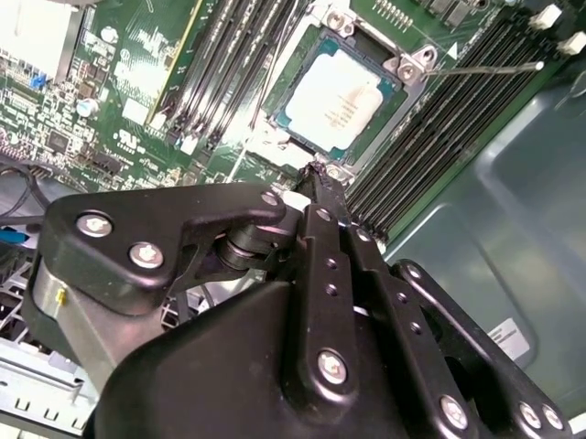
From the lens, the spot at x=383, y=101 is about 20.1 centimetres away.
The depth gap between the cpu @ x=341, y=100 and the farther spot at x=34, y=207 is 4.9 centimetres.
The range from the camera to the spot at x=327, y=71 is 19.1 centimetres.
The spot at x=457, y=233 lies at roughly 20.5 centimetres from the camera.
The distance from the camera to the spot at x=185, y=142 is 20.6 centimetres.
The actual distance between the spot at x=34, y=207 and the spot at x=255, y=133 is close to 16.6 centimetres.
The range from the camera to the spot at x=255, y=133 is 21.3 centimetres.
